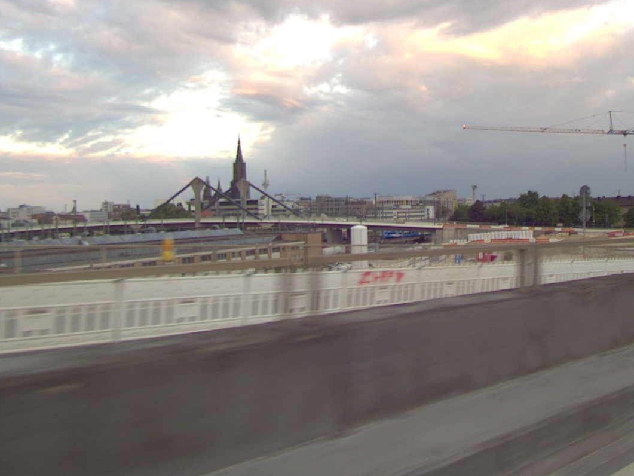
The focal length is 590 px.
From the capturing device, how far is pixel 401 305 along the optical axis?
12839 mm

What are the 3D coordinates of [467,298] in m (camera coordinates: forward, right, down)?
(14.15, 3.67, 1.41)

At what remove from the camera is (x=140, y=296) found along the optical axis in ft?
30.6

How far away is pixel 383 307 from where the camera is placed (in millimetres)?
12477

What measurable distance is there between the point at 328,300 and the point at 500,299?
5731 millimetres

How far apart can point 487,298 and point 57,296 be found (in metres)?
9.92

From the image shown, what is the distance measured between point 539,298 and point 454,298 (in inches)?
123

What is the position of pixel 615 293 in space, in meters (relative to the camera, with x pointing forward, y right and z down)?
(5.43, 2.84, 0.51)

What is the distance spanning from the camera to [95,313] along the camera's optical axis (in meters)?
9.00

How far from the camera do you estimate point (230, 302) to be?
34.1 ft

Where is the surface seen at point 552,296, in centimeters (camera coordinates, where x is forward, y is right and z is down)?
(1692, 691, 165)

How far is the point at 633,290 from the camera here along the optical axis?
5.65 m

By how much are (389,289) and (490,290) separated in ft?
11.7

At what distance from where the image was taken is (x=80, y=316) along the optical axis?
871cm

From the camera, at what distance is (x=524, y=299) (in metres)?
15.7

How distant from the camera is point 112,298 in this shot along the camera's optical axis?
9134mm
